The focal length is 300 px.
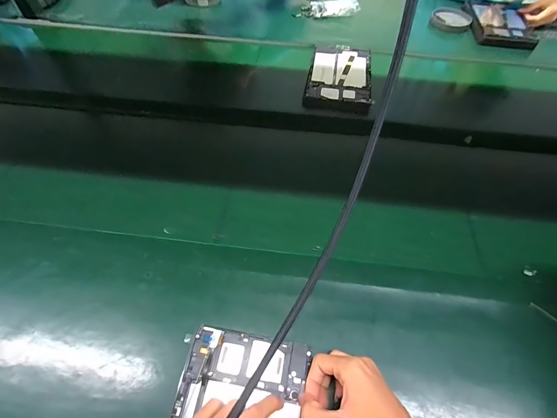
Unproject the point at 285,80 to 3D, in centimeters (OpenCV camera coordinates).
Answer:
(2.1, -40.2, 93.7)

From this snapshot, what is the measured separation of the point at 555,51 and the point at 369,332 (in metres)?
1.049

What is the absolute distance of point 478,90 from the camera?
3.643 feet

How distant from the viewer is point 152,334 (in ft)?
1.371

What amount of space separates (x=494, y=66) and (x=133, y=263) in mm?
1226

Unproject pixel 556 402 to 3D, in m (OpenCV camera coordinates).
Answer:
(0.342, 0.237, 0.367)

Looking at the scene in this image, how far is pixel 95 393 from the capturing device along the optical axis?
37.4 cm

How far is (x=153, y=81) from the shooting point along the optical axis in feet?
3.131

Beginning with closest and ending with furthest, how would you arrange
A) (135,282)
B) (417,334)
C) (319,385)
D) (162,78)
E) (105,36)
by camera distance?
(319,385), (417,334), (135,282), (105,36), (162,78)

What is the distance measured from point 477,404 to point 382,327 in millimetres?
136

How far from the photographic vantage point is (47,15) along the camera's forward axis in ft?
2.927

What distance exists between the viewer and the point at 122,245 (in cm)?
48.6

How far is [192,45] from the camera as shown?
90.9 centimetres

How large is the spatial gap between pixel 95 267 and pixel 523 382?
62.2 cm

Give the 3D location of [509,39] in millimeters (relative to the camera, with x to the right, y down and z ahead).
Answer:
(614, -450, 794)

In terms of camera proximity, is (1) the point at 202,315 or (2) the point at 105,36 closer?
(1) the point at 202,315

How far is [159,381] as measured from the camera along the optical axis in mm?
383

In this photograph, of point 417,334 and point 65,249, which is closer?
point 417,334

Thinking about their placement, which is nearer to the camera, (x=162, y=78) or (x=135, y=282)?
(x=135, y=282)

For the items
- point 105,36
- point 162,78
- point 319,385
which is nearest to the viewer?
point 319,385

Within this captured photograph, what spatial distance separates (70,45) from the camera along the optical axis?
0.848 m

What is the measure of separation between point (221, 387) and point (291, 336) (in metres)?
0.111

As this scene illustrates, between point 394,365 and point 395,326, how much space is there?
4.9cm
